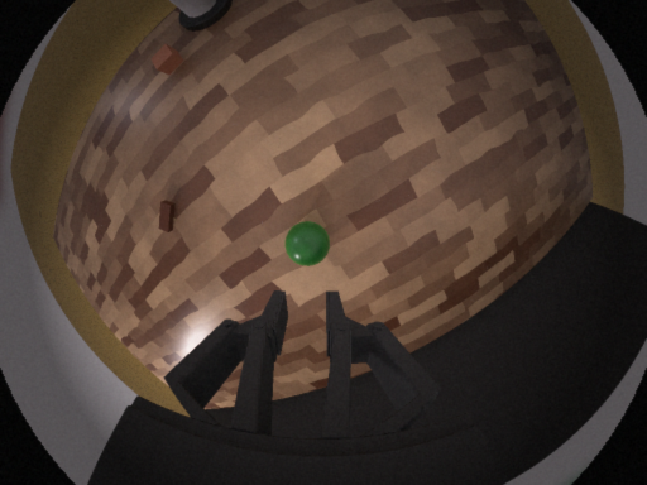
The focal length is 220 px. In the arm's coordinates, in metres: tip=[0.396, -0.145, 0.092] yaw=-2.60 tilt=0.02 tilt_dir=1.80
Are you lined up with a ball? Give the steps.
Ball: pixel (307, 243)
Spot straight below the gripper: (315, 230)
Offset right in the image ~ -0.008 m
Offset up in the image ~ -0.010 m
Image right, in the arm's axes = (cos(yaw), sin(yaw)) = (cos(-2.60), sin(-2.60)) = (-0.857, -0.516)
Image up, in the arm's axes = (-sin(yaw), cos(yaw)) = (0.516, -0.857)
Move = offset right * image right + offset up * image up = -0.008 * (-0.857, -0.516) + (-0.010) * (0.516, -0.857) = (0.002, 0.013) m
Target = tip + move = (0.396, -0.145) + (0.002, 0.013) = (0.398, -0.132) m
Distance to move = sqrt(0.002**2 + 0.013**2) = 0.013 m
Lined up (within 0.02 m)? 0.013 < 0.02, so yes
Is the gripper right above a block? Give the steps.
Block: pixel (167, 216)
Spot straight below the gripper: (315, 230)
Offset right in the image ~ -0.233 m
Offset up in the image ~ 0.019 m
Image right, in the arm's axes = (cos(yaw), sin(yaw)) = (cos(-2.60), sin(-2.60)) = (-0.857, -0.516)
Image up, in the arm's axes = (-sin(yaw), cos(yaw)) = (0.516, -0.857)
Move = offset right * image right + offset up * image up = -0.233 * (-0.857, -0.516) + 0.019 * (0.516, -0.857) = (0.209, 0.104) m
Target = tip + move = (0.396, -0.145) + (0.209, 0.104) = (0.605, -0.041) m
Distance to move = sqrt(0.209**2 + 0.104**2) = 0.233 m
Lined up (within 0.02 m)? 0.233 >= 0.02, so no
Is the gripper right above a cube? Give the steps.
Cube: pixel (167, 61)
Spot straight below the gripper: (315, 230)
Offset right in the image ~ -0.214 m
Offset up in the image ~ 0.261 m
Image right, in the arm's axes = (cos(yaw), sin(yaw)) = (cos(-2.60), sin(-2.60)) = (-0.857, -0.516)
Image up, in the arm's axes = (-sin(yaw), cos(yaw)) = (0.516, -0.857)
Move = offset right * image right + offset up * image up = -0.214 * (-0.857, -0.516) + 0.261 * (0.516, -0.857) = (0.318, -0.113) m
Target = tip + move = (0.396, -0.145) + (0.318, -0.113) = (0.714, -0.258) m
Distance to move = sqrt(0.318**2 + (-0.113)**2) = 0.337 m
Lined up (within 0.02 m)? 0.337 >= 0.02, so no
